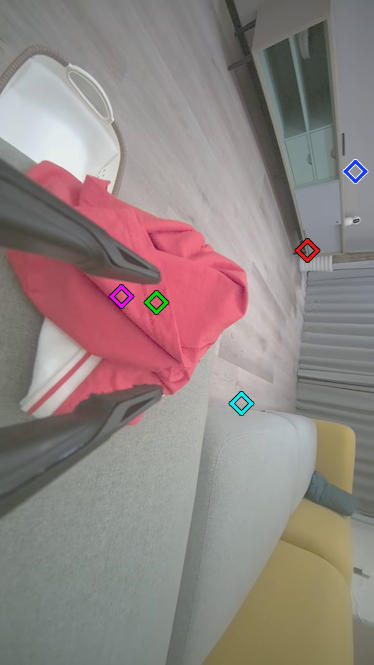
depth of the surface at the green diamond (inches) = 6.9
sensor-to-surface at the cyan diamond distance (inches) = 65.3
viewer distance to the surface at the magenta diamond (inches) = 6.6
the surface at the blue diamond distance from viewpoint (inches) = 81.5
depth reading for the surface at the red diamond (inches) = 106.1
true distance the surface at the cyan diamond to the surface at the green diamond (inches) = 64.0
